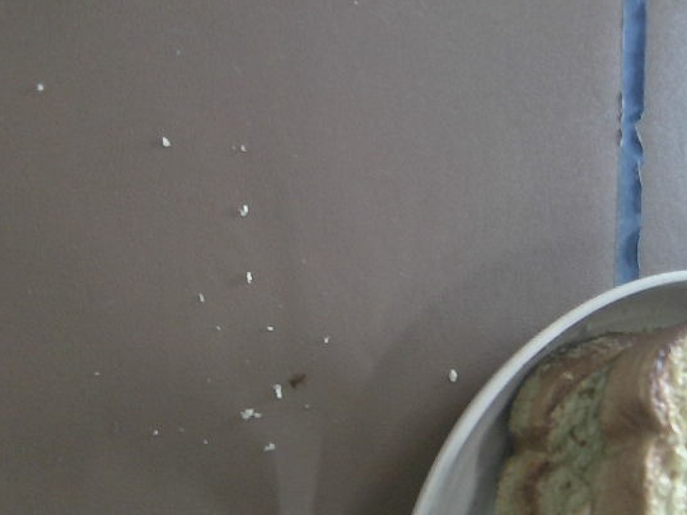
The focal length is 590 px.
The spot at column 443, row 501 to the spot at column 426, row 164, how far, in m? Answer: 0.099 m
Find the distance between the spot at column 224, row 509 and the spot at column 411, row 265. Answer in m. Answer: 0.087 m
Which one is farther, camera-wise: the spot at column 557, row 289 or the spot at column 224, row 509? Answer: the spot at column 557, row 289
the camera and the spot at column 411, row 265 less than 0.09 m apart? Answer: no
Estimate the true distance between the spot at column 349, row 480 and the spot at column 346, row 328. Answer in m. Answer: 0.043 m
